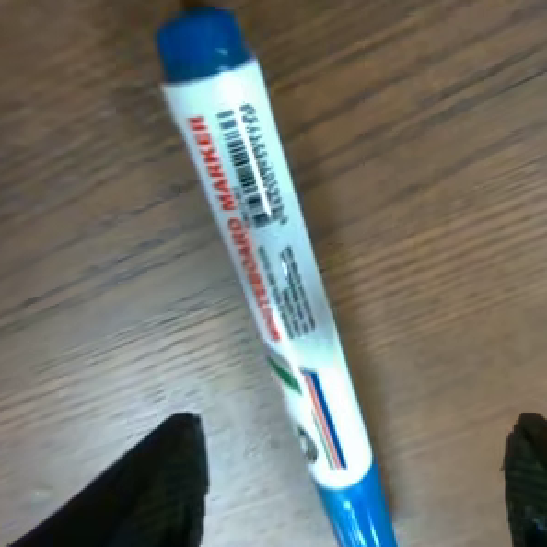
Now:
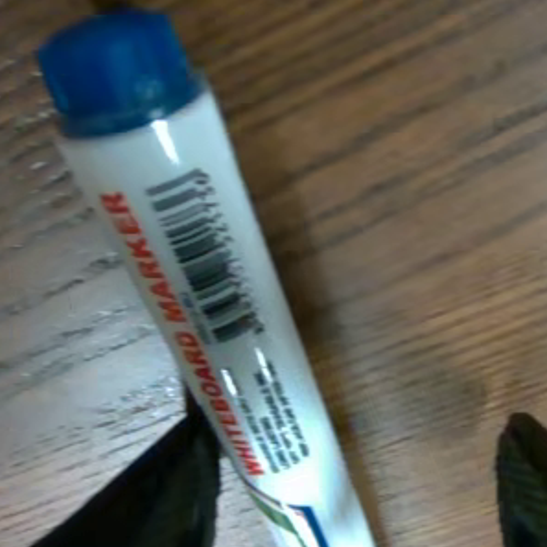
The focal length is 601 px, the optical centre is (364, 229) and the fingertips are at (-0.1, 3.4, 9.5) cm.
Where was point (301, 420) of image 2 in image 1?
[309, 298]
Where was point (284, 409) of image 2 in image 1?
[298, 287]
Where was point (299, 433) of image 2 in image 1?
[308, 308]
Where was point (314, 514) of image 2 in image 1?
[318, 380]
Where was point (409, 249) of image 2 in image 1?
[388, 182]
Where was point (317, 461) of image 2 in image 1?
[321, 335]
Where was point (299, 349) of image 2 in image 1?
[310, 251]
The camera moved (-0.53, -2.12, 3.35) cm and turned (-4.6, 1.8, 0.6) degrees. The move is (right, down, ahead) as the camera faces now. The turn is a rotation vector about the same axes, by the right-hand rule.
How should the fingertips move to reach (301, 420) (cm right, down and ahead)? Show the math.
Same point in image 1: (309, 298)
Lens distortion: small
Corrected for the turn = (309, 298) rotated by (4.6, -1.8, -0.6) degrees = (291, 250)
Shift in y = 250 - 420 = -170 px
Pixels from centre = 250 - 229 = 21 px
Depth = (focal length · move down - pixels from centre · move ahead) / shift = (601 · (-2.12) - 21 · 3.35) / (-170) = (-1274.12 - 70.35) / (-170) = -1344.47 / (-170) = 7.9 cm
Right of the camera = (x - centre x) · depth / focal length = (301 - 364) · 7.9 / 601 = -0.8 cm
Down from the camera = (y - centre y) · depth / focal length = (420 - 229) · 7.9 / 601 = 2.5 cm
From the fingertips = (right, down, depth) - fingertips = (-0.8, 2.5, 7.9) - (-0.1, 3.4, 9.5) = (-0.7, -0.9, -1.6) cm
Is that point where the fingertips would close? maybe
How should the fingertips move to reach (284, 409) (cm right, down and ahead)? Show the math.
Same point in image 1: (298, 287)
Lens distortion: small
Corrected for the turn = (298, 287) rotated by (4.6, -1.8, -0.6) degrees = (280, 239)
Shift in y = 239 - 409 = -170 px
Pixels from centre = 239 - 229 = 10 px
Depth = (focal length · move down - pixels from centre · move ahead) / shift = (601 · (-2.12) - 10 · 3.35) / (-170) = (-1274.12 - 33.5) / (-170) = -1307.62 / (-170) = 7.7 cm
Right of the camera = (x - centre x) · depth / focal length = (284 - 364) · 7.7 / 601 = -1.0 cm
Down from the camera = (y - centre y) · depth / focal length = (409 - 229) · 7.7 / 601 = 2.3 cm
From the fingertips = (right, down, depth) - fingertips = (-1.0, 2.3, 7.7) - (-0.1, 3.4, 9.5) = (-0.9, -1.1, -1.8) cm
Is that point where the fingertips would close? maybe
